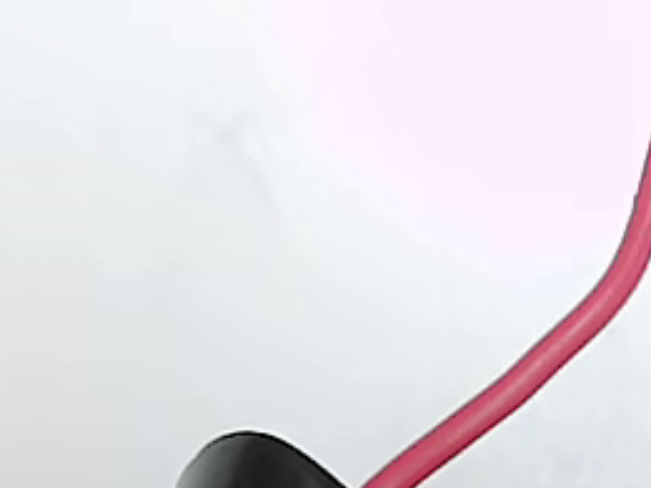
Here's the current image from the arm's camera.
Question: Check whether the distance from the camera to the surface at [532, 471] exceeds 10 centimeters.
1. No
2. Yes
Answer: 2

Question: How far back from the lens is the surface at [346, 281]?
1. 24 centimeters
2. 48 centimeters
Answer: 1

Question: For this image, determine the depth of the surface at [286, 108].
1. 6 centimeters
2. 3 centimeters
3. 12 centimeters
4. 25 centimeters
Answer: 4

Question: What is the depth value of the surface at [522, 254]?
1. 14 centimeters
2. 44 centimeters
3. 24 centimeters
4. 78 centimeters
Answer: 3

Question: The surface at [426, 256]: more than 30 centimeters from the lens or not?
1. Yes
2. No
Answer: 2

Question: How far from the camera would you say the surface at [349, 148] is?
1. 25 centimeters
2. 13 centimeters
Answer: 1

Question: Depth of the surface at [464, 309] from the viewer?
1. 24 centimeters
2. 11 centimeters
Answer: 1

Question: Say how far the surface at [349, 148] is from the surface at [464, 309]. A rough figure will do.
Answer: 3 centimeters.

